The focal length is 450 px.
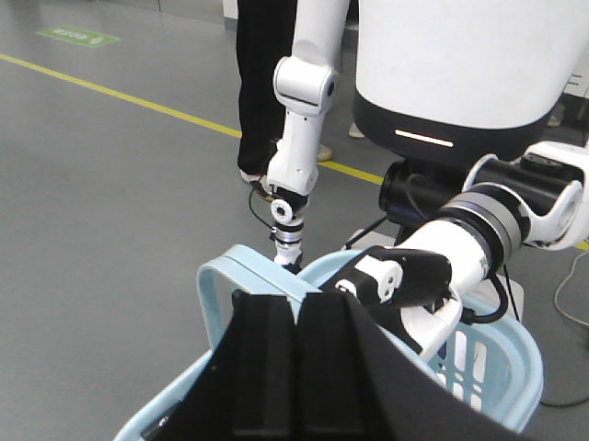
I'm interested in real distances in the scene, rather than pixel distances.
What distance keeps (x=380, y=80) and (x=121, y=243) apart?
126.4cm

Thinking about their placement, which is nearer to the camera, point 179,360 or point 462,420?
point 462,420

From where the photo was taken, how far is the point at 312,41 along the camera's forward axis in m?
0.699

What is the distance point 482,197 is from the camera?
0.337m

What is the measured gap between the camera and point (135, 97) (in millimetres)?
2637

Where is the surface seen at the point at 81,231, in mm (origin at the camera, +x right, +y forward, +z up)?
(-762, 1644, -95)

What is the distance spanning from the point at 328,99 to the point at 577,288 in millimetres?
1157

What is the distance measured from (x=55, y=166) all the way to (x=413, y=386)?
2.211m

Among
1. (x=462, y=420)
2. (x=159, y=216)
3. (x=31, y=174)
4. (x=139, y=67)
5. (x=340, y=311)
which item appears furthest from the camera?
(x=139, y=67)

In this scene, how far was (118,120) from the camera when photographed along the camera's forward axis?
7.839ft

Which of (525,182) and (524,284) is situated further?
(524,284)

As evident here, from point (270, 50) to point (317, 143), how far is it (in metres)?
0.754

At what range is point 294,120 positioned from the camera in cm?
77.9

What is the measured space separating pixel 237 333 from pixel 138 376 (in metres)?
1.212

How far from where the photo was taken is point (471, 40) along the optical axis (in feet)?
1.656

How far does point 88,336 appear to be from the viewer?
49.97 inches

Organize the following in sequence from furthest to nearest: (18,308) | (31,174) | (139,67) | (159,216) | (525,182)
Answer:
(139,67)
(31,174)
(159,216)
(18,308)
(525,182)

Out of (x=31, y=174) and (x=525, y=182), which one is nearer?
(x=525, y=182)

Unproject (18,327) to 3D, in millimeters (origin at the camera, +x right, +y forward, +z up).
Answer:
(-775, 1294, -349)

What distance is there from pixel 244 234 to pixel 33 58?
2.499 metres

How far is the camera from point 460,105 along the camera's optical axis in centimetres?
54.5

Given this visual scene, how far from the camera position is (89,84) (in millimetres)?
2800

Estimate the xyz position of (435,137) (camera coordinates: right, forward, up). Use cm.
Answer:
(18.0, 57.8, 8.6)
